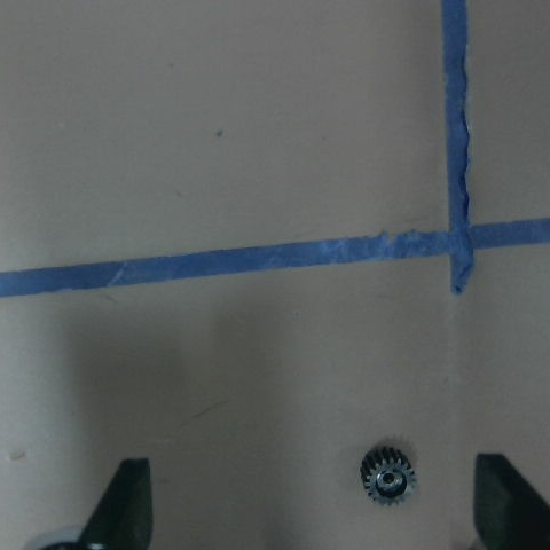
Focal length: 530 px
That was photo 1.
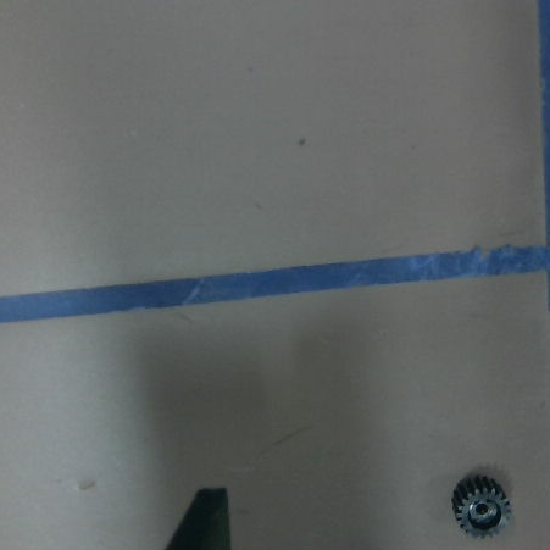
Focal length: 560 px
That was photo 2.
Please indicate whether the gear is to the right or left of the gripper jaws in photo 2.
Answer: right
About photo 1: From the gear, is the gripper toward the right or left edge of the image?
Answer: left
